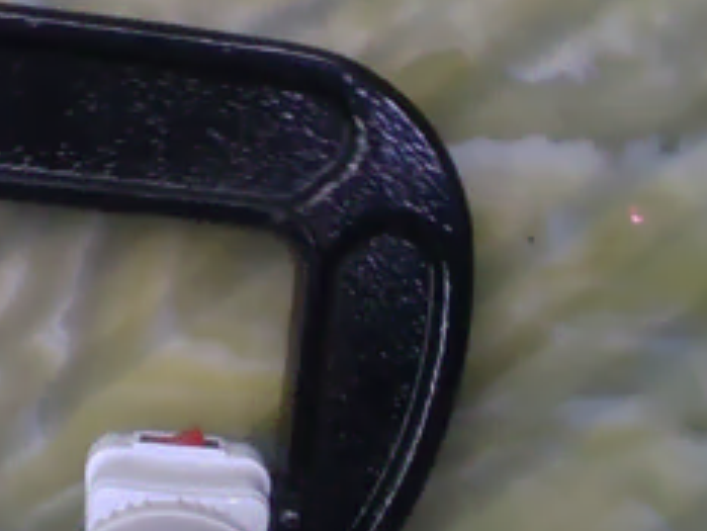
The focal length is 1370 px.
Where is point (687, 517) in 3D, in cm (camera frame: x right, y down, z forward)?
(8.0, 6.1, 34.9)

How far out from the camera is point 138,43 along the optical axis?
308mm

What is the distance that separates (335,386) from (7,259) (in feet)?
0.27

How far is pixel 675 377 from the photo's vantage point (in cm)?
34.6

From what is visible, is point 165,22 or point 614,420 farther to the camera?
point 614,420

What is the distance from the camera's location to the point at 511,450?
1.118 ft

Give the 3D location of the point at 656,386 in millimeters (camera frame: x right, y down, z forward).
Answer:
(73, 29, 346)

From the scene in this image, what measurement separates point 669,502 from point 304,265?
109 mm

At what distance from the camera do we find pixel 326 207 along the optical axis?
314 millimetres

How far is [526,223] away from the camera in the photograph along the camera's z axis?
13.30 inches

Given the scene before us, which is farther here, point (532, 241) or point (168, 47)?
point (532, 241)

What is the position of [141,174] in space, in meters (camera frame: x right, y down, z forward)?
(-0.048, -0.021, 0.310)

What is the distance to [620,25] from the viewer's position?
339 mm

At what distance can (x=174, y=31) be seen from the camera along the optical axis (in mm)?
310

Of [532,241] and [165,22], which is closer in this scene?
[165,22]

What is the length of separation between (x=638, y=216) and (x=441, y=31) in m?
0.07

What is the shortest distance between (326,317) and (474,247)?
4.4cm

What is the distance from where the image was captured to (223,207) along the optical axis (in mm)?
312

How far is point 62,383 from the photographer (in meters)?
0.32

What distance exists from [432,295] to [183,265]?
0.06m

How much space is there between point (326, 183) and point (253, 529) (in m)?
0.08
